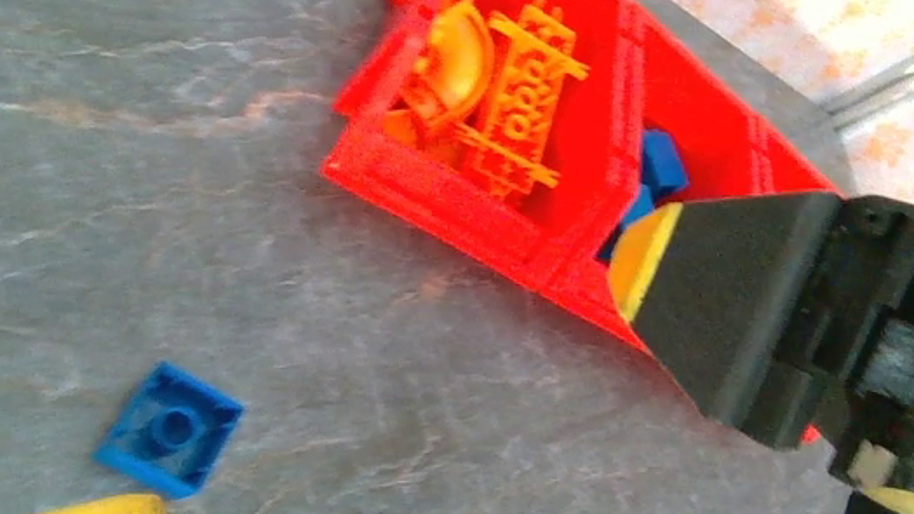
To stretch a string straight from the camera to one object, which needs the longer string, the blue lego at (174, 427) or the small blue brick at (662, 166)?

The small blue brick

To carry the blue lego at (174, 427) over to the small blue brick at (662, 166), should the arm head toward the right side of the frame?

Yes

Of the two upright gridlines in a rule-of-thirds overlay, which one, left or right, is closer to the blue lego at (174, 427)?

Left

